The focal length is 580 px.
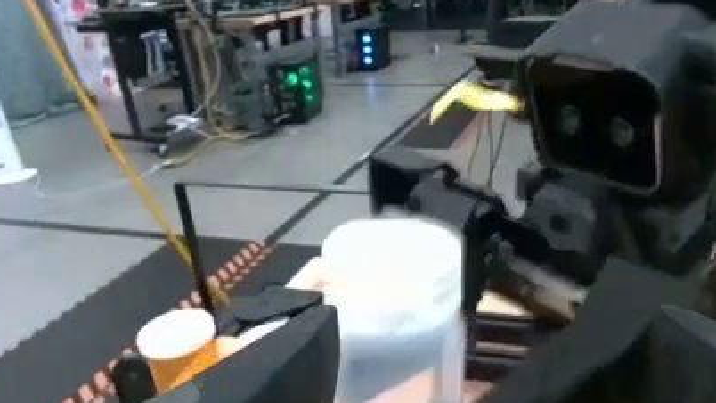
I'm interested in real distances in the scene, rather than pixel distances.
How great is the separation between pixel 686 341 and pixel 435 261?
0.169 ft

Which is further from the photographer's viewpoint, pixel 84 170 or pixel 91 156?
pixel 91 156

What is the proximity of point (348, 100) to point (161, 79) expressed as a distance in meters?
1.513

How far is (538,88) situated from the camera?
0.170m

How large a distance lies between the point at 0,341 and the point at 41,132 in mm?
3453

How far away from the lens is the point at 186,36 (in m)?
4.501

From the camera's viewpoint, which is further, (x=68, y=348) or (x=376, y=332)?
(x=68, y=348)

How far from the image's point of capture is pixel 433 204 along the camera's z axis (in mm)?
190

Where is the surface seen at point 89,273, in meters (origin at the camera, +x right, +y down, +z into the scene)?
(-1.155, 0.321, 2.678)

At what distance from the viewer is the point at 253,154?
409.0cm

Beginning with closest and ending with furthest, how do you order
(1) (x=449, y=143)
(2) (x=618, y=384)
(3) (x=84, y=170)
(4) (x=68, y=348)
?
(2) (x=618, y=384)
(4) (x=68, y=348)
(1) (x=449, y=143)
(3) (x=84, y=170)

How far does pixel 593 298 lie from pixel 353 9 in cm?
607.1

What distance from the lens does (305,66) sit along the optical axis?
4.754 metres

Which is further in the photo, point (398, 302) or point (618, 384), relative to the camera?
point (618, 384)

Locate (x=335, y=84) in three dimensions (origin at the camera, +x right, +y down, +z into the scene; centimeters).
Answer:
(-18.9, -112.1, 575.3)

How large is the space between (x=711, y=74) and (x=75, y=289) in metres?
2.755

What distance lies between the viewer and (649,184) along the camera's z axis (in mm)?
158

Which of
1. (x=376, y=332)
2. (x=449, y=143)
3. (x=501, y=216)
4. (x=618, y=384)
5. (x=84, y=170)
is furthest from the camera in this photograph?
(x=84, y=170)

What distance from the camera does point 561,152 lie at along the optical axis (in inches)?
6.94

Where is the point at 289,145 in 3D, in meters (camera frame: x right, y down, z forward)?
(-0.466, -0.391, 4.239)

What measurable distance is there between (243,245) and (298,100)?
2.156 meters

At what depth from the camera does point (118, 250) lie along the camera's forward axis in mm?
2897

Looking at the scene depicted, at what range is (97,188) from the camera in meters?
3.806
